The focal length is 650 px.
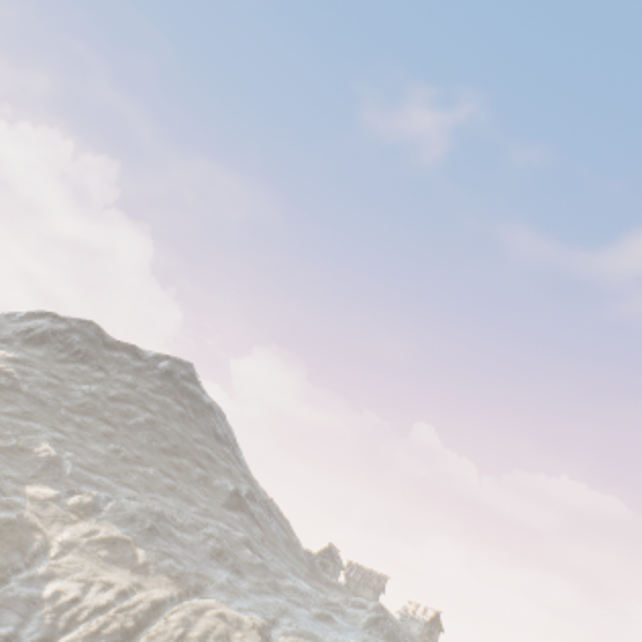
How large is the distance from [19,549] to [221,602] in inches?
787

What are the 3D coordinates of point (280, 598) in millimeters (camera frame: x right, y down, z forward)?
(-5454, 31553, 75710)

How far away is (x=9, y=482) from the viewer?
64.0 meters

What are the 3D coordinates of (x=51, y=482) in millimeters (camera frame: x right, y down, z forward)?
(-30917, 18161, 70683)

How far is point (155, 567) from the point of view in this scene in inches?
2486

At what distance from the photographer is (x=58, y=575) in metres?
52.1

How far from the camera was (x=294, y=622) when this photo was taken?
67.7 metres

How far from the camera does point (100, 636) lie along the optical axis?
153ft

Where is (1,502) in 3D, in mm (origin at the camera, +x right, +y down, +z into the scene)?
(-30439, 17021, 58101)

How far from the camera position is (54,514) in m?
63.1

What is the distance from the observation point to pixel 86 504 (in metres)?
68.8

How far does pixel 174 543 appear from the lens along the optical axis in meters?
72.0

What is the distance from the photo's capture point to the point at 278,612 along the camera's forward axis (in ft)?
226
